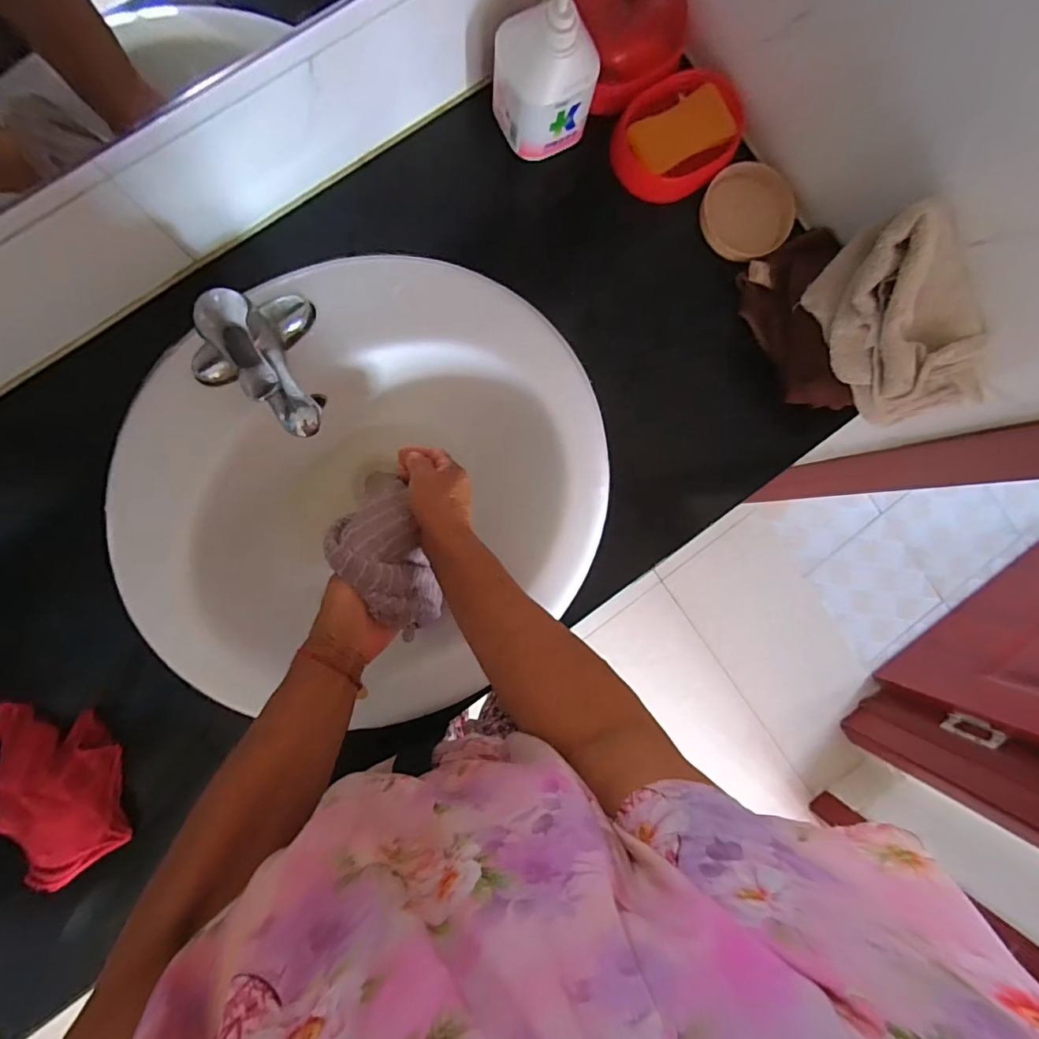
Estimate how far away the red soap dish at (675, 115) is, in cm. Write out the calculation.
Edges: (676, 73), (676, 202)
True span ≈ 13.4 cm
Span in pixels = 202 - 73 = 129 px
Focal length ≈ 510 px
Distance from the camera = focal length * true span / span in pixels = 510 * 13.4 / 129 = 53.0 cm
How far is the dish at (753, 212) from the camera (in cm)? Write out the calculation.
Edges: (747, 161), (747, 263)
True span ≈ 10.8 cm
Span in pixels = 263 - 161 = 102 px
Distance from the camera = focal length * true span / span in pixels = 510 * 10.8 / 102 = 54.0 cm
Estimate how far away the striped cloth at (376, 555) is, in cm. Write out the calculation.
Edges: (368, 475), (420, 628)
True span ≈ 14.5 cm
Span in pixels = sqrt((420 - 368)^2 + (628 - 475)^2) = 162 px
Distance from the camera = focal length * true span / span in pixels = 510 * 14.5 / 162 = 45.6 cm
